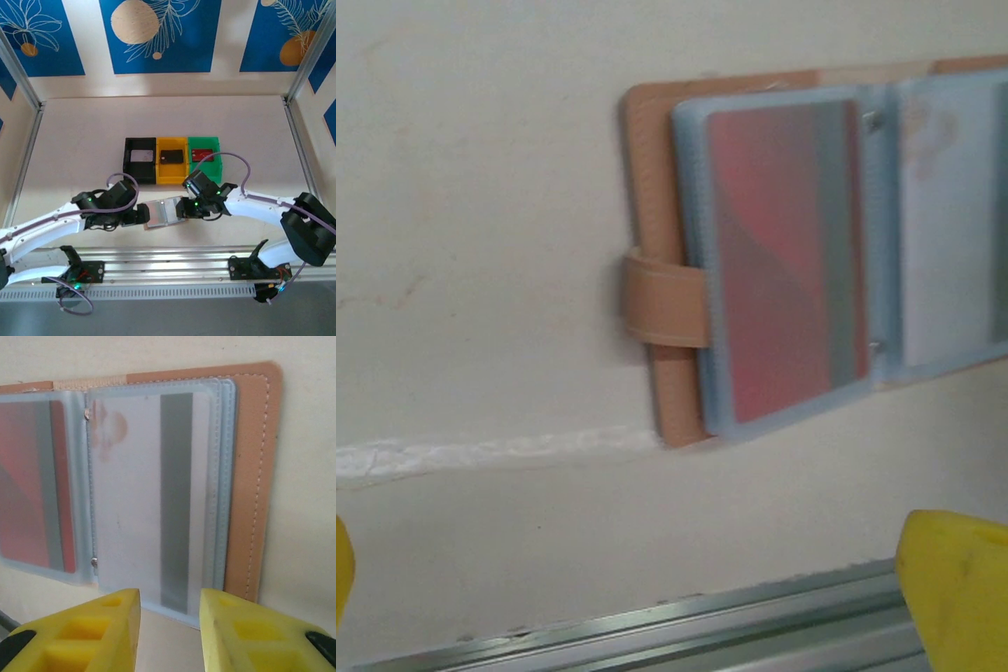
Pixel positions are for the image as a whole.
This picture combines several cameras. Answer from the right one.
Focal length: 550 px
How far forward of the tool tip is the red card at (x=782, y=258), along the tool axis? Something like 8.0 centimetres.
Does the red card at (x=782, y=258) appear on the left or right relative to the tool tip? That's right.
